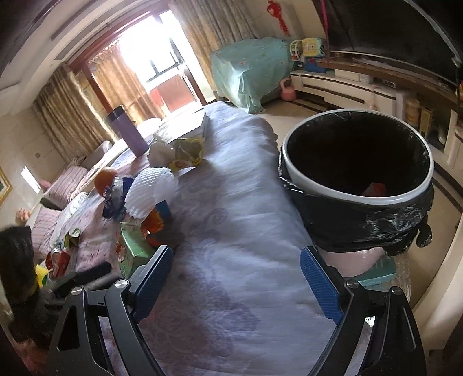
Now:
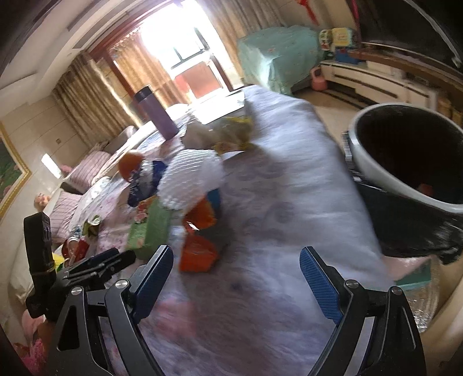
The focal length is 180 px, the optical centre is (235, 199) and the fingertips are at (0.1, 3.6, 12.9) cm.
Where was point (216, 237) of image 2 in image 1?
[169, 239]
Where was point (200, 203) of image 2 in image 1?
[151, 212]
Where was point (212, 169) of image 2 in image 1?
[166, 183]
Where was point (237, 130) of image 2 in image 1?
[190, 149]
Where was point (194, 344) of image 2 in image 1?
[154, 327]
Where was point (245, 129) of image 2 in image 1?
[197, 147]
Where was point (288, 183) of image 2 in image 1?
[225, 192]
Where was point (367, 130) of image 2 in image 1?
[304, 138]
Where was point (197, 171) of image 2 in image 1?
[153, 186]
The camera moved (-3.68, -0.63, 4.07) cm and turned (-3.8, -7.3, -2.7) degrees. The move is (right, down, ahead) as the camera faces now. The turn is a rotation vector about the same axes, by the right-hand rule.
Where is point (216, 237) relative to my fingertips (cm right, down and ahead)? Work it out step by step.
In image 1: (169, 239)
Lens distortion: too large to triangulate
Estimated depth ≈ 17.7 cm
Right of the camera = (x - centre x) × depth / focal length = (216 - 235) × 17.7 / 180 = -1.9 cm
Down from the camera = (y - centre y) × depth / focal length = (237 - 199) × 17.7 / 180 = 3.7 cm
From the fingertips = (right, down, depth) - fingertips = (-1.9, 3.7, 17.7) - (0.1, 3.6, 12.9) = (-2.0, 0.1, 4.8) cm
Between the fingers? no
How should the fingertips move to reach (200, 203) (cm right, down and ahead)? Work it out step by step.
In image 1: (151, 212)
Lens distortion: too large to triangulate
Estimated depth ≈ 16.6 cm
Right of the camera = (x - centre x) × depth / focal length = (200 - 235) × 16.6 / 180 = -3.2 cm
Down from the camera = (y - centre y) × depth / focal length = (203 - 199) × 16.6 / 180 = 0.4 cm
From the fingertips = (right, down, depth) - fingertips = (-3.2, 0.4, 16.6) - (0.1, 3.6, 12.9) = (-3.3, -3.2, 3.7) cm
Between the fingers? no
